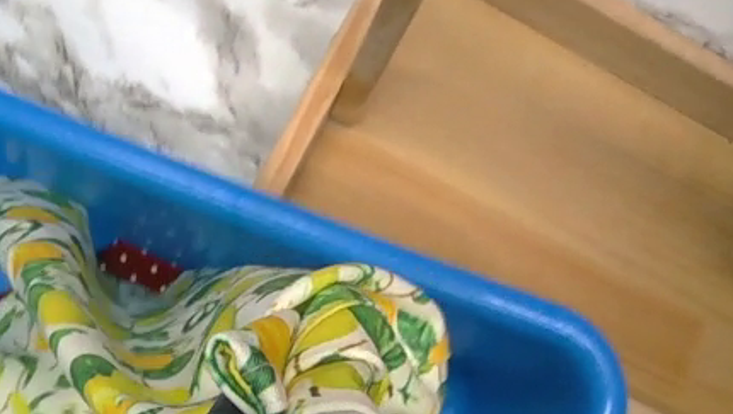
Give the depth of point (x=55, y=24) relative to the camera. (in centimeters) Estimated at 45.3 cm.
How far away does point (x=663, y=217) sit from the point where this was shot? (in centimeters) Maybe 49.7 cm.
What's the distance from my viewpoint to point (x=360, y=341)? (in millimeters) It's roughly 131 mm from the lens.
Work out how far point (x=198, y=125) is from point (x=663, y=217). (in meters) roughly 0.307 m
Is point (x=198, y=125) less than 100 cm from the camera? Yes
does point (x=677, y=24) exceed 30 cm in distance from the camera Yes
